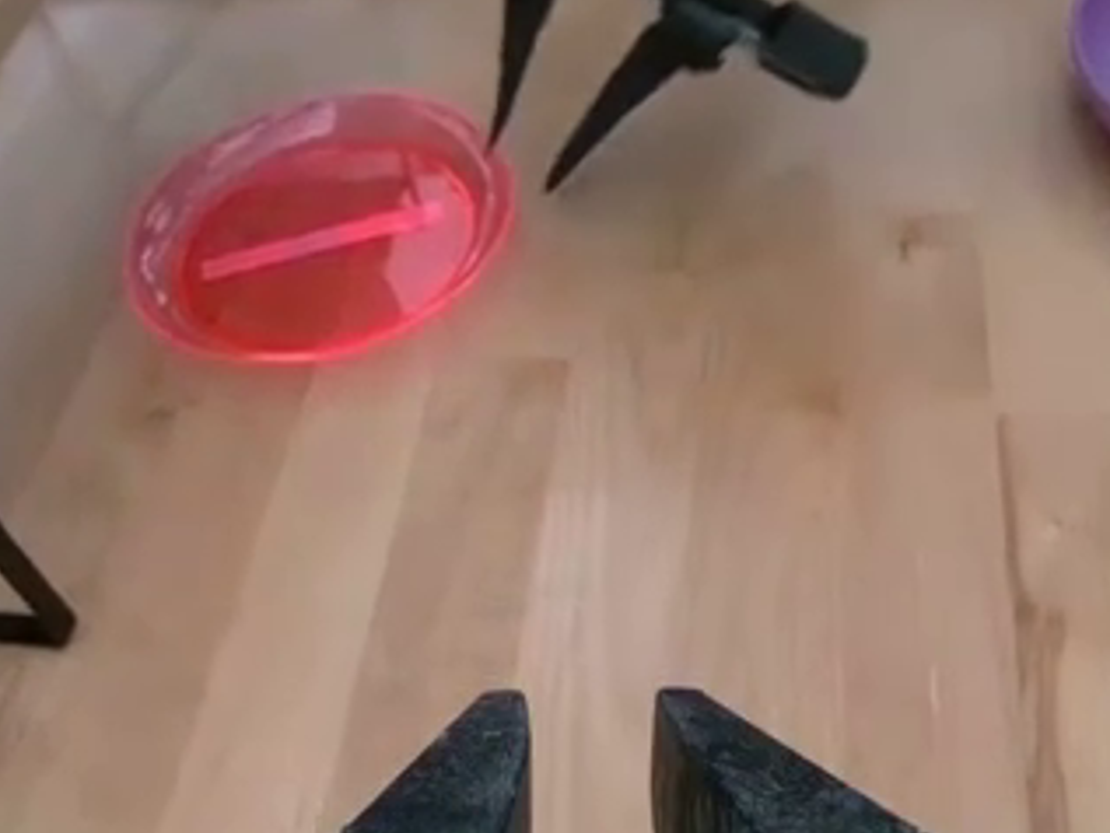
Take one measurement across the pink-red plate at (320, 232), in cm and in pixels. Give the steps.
Actual size ≈ 16.0 cm
Edge pixels: (133, 301), (503, 162)
Apparent size = √((503 - 133)² + (301 - 162)²) = 395 px
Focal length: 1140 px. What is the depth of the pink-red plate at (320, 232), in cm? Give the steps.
Distance from the camera = focal length × actual size / apparent size = 1140 × 16.0 / 395 = 46.2 cm
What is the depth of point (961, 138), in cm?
43.7
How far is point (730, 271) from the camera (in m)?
0.415
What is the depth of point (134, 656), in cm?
35.7
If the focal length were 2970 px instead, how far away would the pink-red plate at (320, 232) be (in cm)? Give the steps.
Distance from the camera = focal length × actual size / apparent size = 2970 × 16.0 / 395 = 120.3 cm
